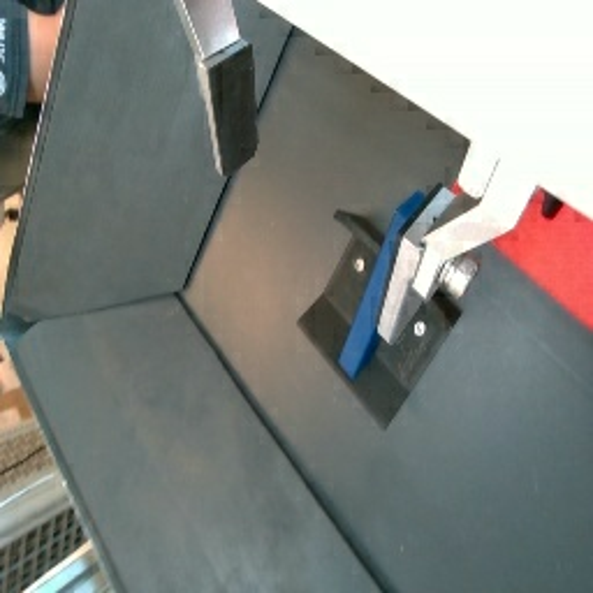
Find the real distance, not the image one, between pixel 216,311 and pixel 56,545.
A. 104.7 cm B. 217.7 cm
A. 104.7 cm
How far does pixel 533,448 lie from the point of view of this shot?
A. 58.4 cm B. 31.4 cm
B. 31.4 cm
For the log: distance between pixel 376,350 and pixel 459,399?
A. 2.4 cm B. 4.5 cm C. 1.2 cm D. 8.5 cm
D. 8.5 cm
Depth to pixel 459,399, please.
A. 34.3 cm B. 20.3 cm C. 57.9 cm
A. 34.3 cm
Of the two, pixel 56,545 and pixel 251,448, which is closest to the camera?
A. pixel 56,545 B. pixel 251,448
B. pixel 251,448
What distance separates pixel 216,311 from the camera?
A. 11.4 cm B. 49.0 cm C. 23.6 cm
B. 49.0 cm
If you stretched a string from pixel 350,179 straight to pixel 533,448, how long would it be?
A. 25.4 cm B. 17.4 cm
A. 25.4 cm
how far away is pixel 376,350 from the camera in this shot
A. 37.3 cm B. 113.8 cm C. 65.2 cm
A. 37.3 cm
